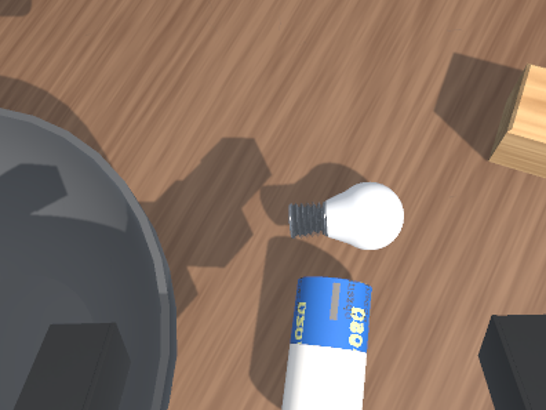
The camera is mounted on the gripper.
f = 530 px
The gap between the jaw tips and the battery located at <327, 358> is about 3.5 inches.
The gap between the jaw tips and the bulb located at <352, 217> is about 4.3 inches.
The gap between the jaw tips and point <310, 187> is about 5.8 inches.
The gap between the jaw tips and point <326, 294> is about 3.6 inches.
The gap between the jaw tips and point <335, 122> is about 6.7 inches.
